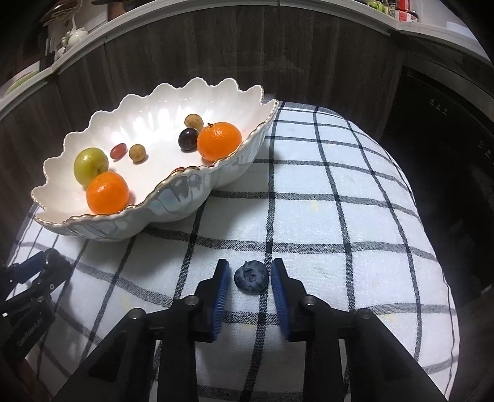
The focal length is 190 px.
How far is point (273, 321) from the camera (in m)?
0.10
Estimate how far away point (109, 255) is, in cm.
13.2
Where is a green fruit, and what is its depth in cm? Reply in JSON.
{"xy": [91, 161], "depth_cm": 15.1}
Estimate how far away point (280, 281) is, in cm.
9.0
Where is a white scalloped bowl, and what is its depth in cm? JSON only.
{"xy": [151, 120], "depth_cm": 24.9}
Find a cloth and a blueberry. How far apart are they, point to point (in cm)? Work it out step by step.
Cloth: pixel (323, 200), depth ≈ 16.5 cm
Blueberry: pixel (251, 277), depth ≈ 11.3 cm
Offset in the image plane ≈ 8.4 cm
Depth offset = 16.5 - 11.3 = 5.2 cm
Distance = sqrt(offset in the image plane^2 + depth offset^2) = sqrt(8.4^2 + 5.2^2) = 9.9 cm
